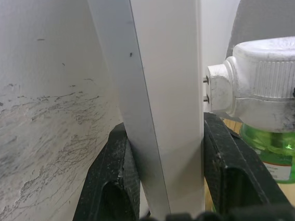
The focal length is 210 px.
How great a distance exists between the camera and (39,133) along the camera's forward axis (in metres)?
0.098

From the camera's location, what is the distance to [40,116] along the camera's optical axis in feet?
0.313

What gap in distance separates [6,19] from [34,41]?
1.2 cm

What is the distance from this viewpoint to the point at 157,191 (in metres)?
0.087

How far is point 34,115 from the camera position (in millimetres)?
93

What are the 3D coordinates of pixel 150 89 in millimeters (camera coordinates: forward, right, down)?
(63, 1, -7)

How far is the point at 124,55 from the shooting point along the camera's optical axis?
6.1cm

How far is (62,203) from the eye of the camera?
126mm

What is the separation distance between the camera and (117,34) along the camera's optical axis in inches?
2.31

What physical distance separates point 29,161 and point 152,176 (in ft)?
0.200

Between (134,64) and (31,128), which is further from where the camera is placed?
(31,128)

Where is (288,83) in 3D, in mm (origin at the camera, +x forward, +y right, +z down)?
(84, 60, -11)

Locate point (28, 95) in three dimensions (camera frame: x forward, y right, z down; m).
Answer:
(0.087, -0.051, -0.007)

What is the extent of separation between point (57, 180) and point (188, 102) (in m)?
0.093

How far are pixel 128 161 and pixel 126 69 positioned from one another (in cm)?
3.2

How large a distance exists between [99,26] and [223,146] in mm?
53

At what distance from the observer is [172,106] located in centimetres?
6.6

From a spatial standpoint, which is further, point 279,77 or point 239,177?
point 279,77

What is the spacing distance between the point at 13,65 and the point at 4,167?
44 mm

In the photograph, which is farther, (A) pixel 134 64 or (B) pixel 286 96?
(B) pixel 286 96

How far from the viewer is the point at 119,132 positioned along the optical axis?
0.269 ft
